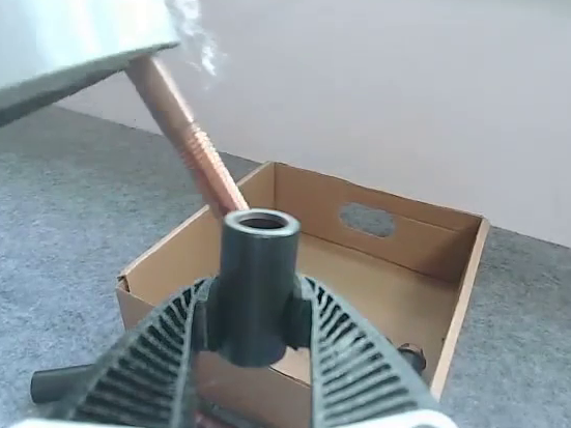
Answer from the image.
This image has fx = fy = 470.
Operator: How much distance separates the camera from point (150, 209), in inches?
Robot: 18.9 inches.
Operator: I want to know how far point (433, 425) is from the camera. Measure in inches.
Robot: 2.9 inches.
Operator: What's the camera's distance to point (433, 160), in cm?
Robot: 45.1 centimetres.
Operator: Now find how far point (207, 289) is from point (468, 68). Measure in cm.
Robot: 35.9 centimetres.
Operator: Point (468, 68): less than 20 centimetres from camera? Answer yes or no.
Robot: No.
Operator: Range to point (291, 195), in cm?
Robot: 43.0 centimetres.
